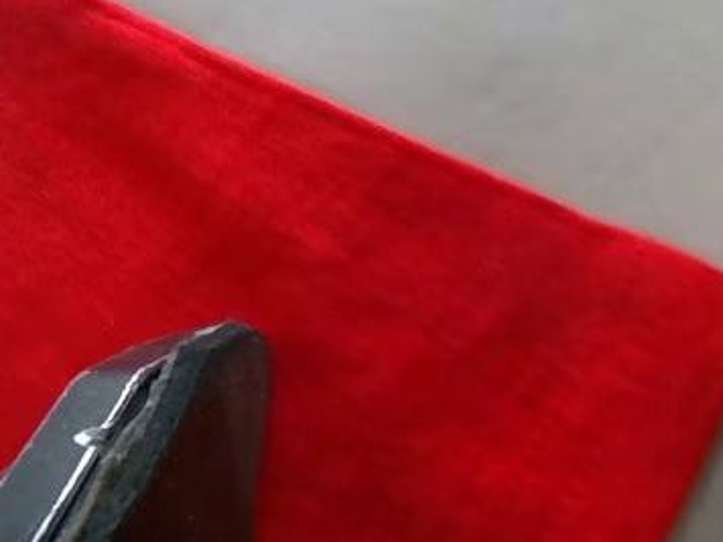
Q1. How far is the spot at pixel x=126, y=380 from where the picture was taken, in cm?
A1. approximately 7.6 centimeters

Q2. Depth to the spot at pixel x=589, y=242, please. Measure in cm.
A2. approximately 10.4 centimeters

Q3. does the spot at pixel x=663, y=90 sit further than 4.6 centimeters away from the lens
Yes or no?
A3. yes

